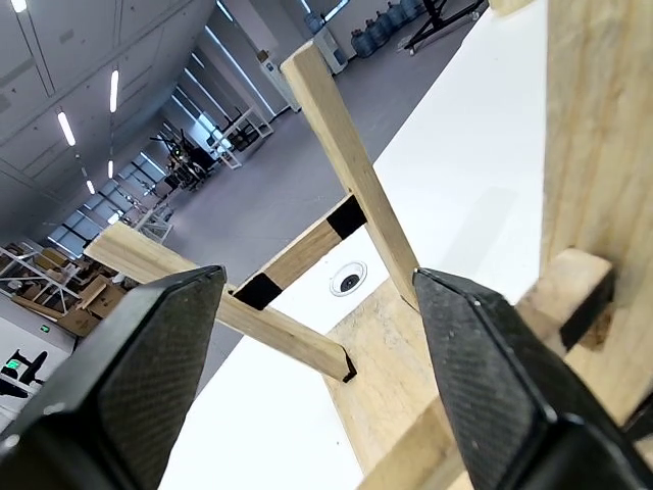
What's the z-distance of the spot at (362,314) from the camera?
About 33.4 centimetres.
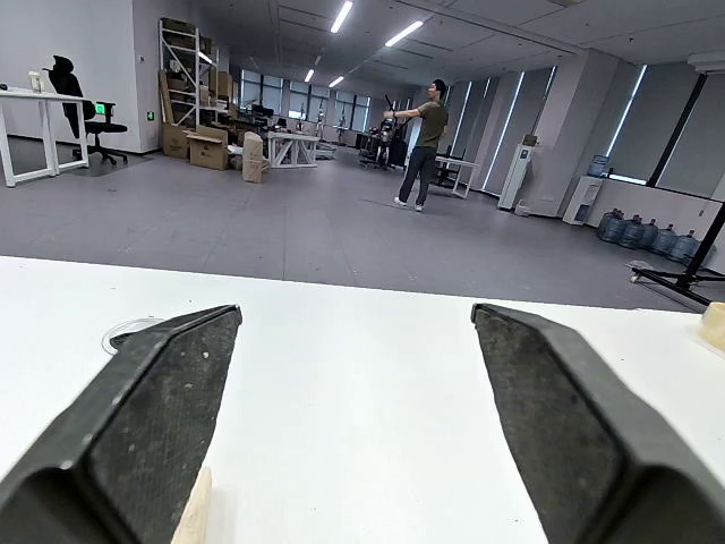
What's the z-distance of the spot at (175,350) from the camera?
About 6.9 centimetres.
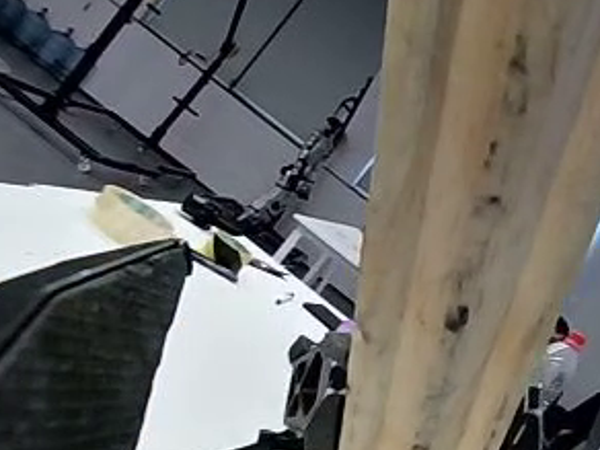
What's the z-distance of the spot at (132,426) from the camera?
About 9.3 centimetres.
